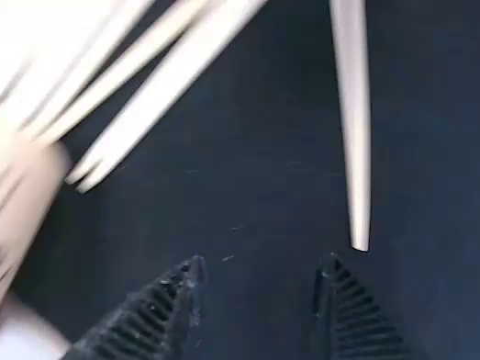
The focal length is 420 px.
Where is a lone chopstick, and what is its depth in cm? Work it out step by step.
Position in the image: (352, 120)
Edges: (341, 126), (370, 123)
Apparent size = √((370 − 341)² + (126 − 123)²) = 29 px
Real size ≈ 1.8 cm
Distance from the camera = focal length × real size / apparent size = 420 × 1.8 / 29 = 26.1 cm
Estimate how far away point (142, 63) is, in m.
0.203
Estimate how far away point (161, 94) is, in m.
0.209
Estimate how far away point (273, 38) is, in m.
0.219
